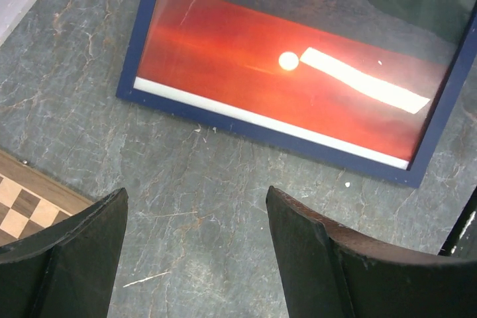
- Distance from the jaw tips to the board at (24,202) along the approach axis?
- 0.122 meters
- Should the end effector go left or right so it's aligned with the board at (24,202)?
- left
